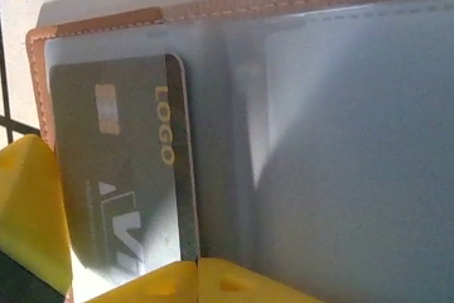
> What's the straight-line gap from fingertip to the dark credit card (metres)?
0.04
